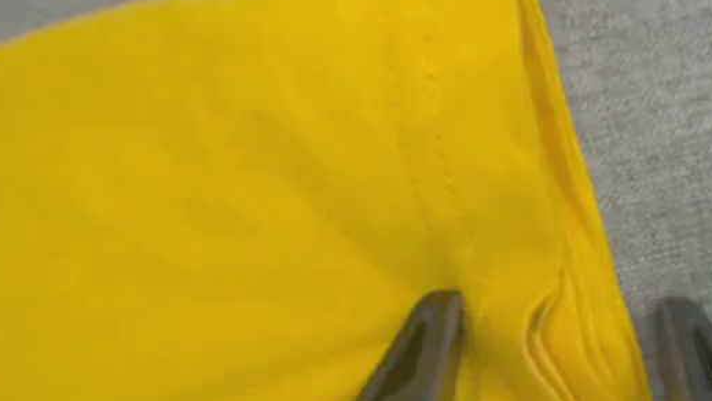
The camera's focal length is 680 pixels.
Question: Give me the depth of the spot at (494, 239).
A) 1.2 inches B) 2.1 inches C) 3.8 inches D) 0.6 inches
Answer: C

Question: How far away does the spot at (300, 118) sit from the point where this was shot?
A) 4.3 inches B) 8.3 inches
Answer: A

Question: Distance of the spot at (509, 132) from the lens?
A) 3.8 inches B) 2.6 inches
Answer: A

